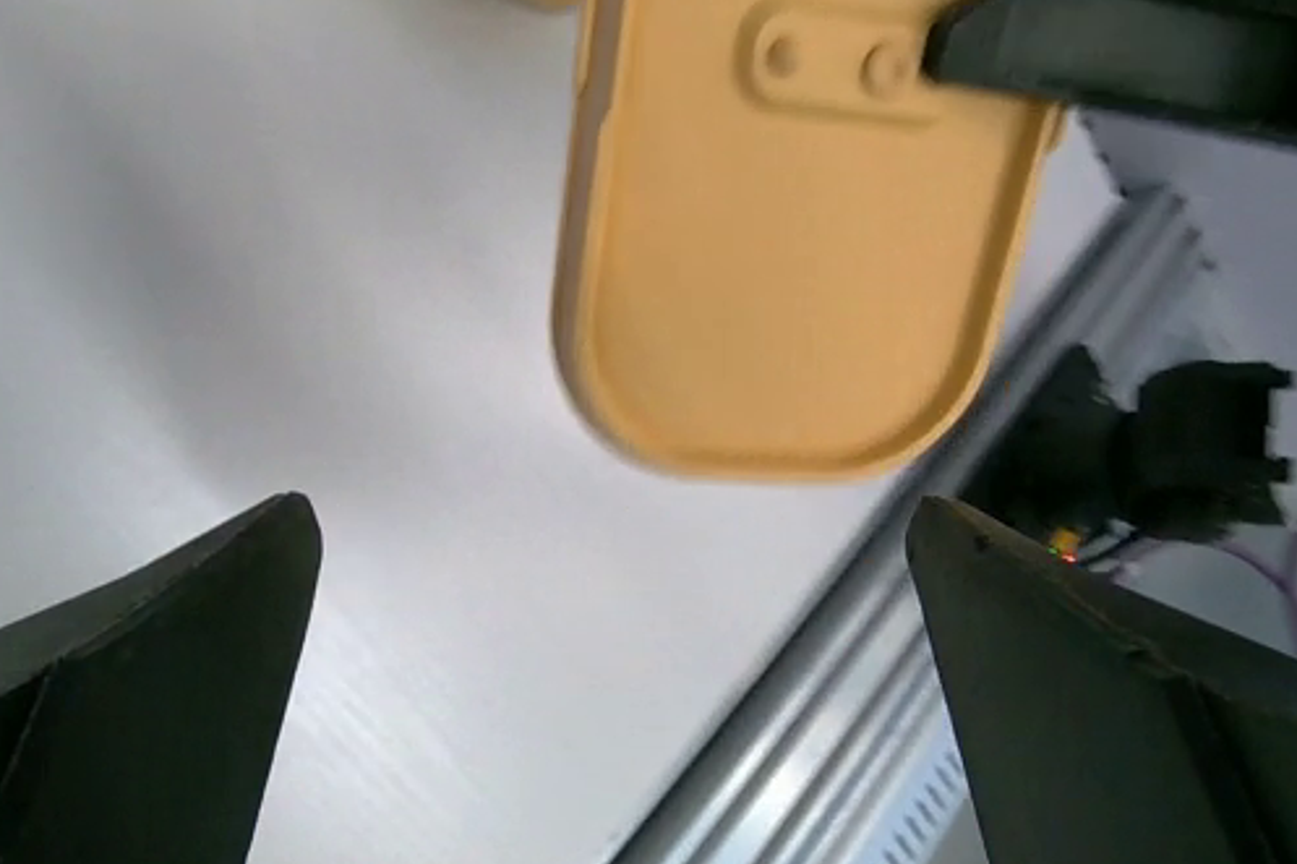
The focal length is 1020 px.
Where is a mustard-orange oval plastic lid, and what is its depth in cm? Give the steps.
Location: (794, 212)
Edges: (579, 68), (1055, 131)
Size in the image = sqrt((1055 - 579)^2 + (131 - 68)^2) = 480 px
Real size ≈ 9.9 cm
Depth = focal length * real size / size in the image = 1020 * 9.9 / 480 = 21.0 cm
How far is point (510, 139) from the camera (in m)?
0.443
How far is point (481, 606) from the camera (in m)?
0.404
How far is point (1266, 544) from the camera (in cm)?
78.3
